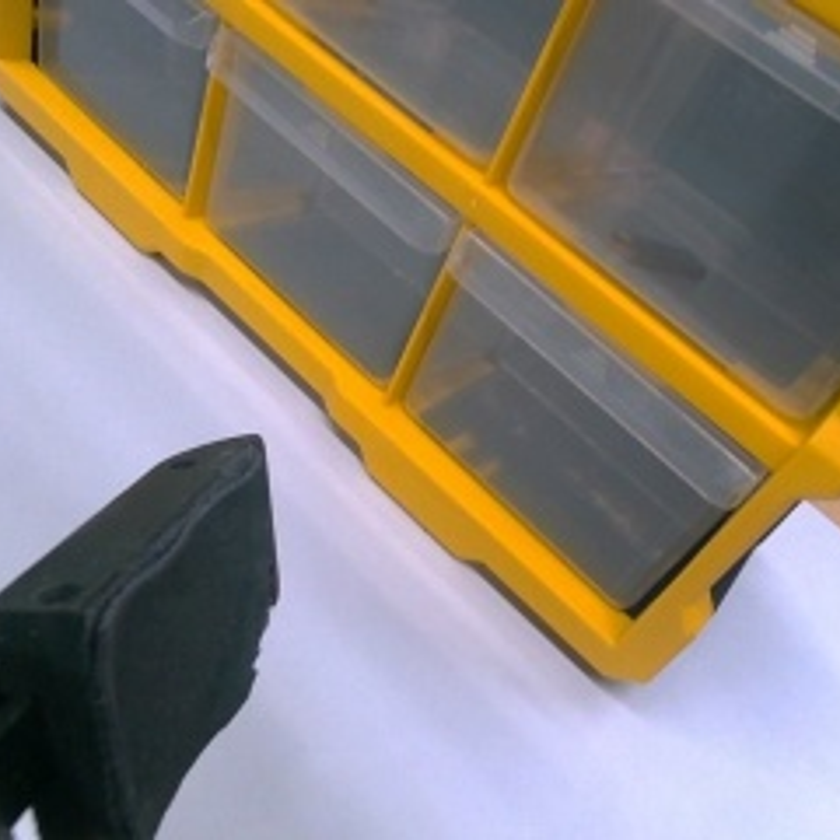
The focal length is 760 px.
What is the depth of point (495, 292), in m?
0.233
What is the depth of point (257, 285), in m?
0.303
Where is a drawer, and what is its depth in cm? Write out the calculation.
Pixel: (596, 453)
Endpoints: (443, 325), (698, 544)
Size in the image = √((698 − 443)² + (544 − 325)²) = 336 px
Physical size ≈ 11.1 cm
Depth = focal length × physical size / size in the image = 760 × 11.1 / 336 = 25.1 cm
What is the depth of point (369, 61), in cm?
24.2
